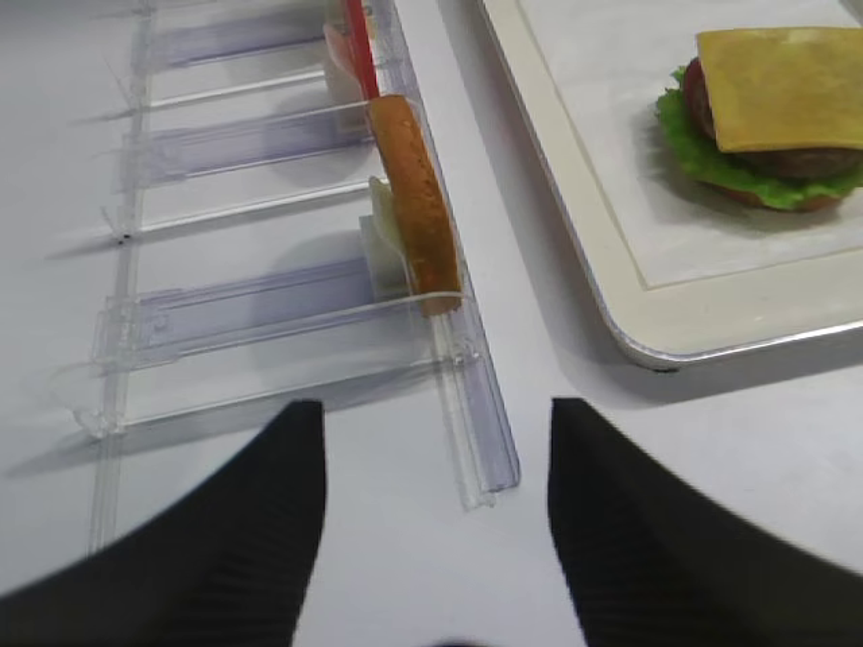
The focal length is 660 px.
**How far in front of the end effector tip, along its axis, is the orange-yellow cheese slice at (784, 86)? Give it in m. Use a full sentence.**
Along the tool axis, the orange-yellow cheese slice at (784, 86) sits beyond the tool tip by 0.243 metres.

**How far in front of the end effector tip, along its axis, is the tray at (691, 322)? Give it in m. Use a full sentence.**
Along the tool axis, the tray at (691, 322) sits beyond the tool tip by 0.184 metres.

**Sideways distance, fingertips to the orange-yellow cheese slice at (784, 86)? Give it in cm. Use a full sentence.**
Measured left/right from the fingertips, the orange-yellow cheese slice at (784, 86) sits 17.7 centimetres to the right.

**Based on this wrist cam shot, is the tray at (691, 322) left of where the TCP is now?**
No.

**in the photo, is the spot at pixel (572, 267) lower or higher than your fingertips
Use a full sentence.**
In the photo, the spot at pixel (572, 267) appears higher than the fingertips.

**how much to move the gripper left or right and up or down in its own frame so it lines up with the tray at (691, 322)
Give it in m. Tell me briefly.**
Move 0.123 metres to the right and 0.058 metres down.

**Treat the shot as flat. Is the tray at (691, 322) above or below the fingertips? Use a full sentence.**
The tray at (691, 322) appears above the fingertips in the shot.

